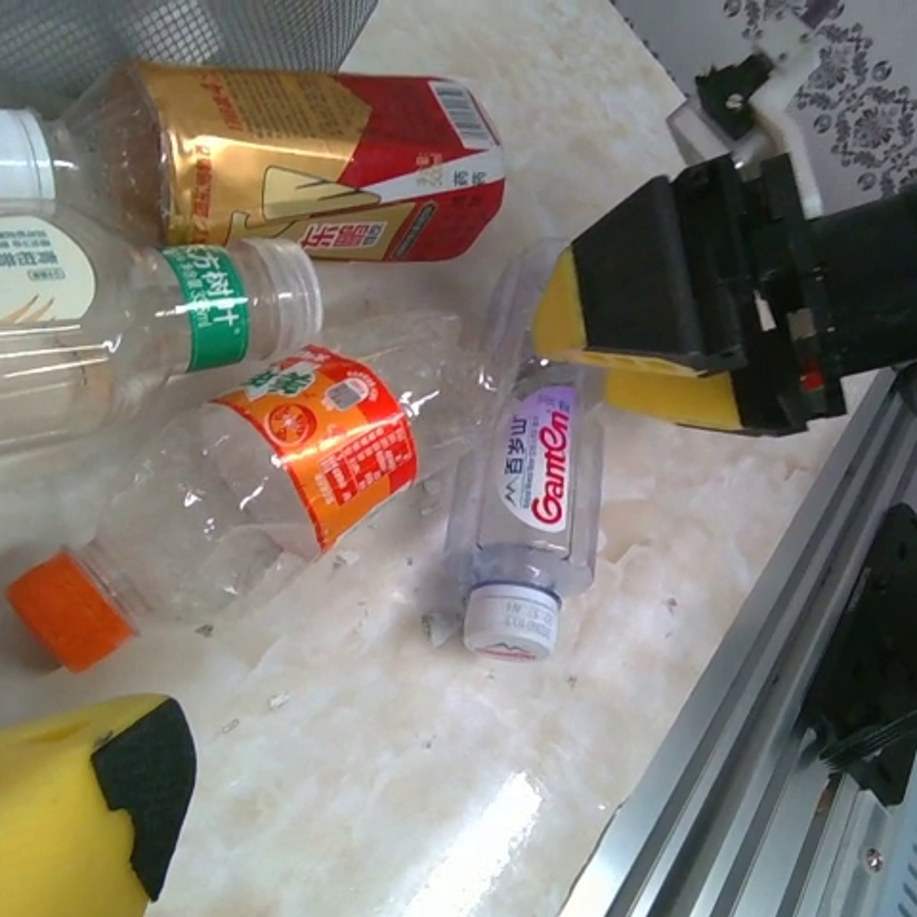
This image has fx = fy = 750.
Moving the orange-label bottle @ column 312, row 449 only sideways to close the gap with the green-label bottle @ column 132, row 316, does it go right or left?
left

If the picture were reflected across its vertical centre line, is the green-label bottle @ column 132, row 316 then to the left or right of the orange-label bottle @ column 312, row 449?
right

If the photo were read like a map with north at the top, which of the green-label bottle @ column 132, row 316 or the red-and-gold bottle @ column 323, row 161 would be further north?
the red-and-gold bottle

